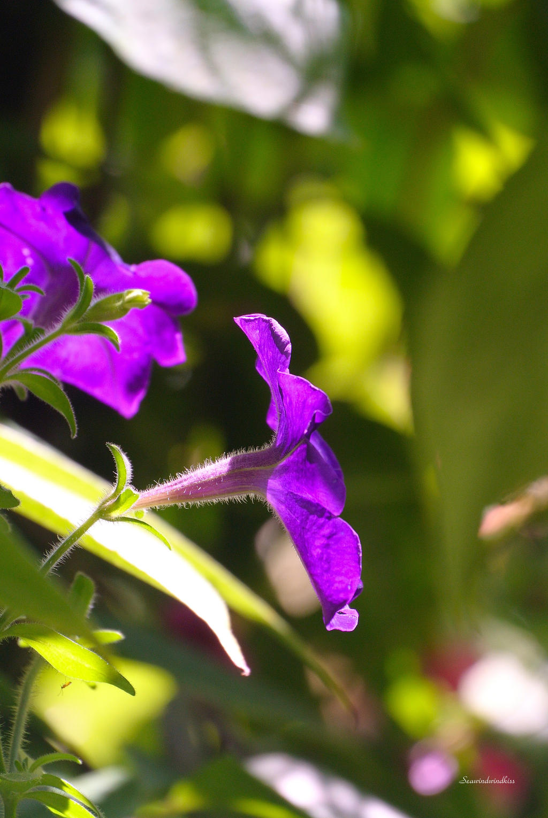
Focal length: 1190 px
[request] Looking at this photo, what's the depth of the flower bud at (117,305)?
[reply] 20.7 cm
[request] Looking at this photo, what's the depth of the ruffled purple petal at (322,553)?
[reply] 20.9 cm
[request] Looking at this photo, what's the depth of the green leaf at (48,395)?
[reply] 20.8 cm
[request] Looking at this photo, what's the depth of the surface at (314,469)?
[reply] 21.0 cm
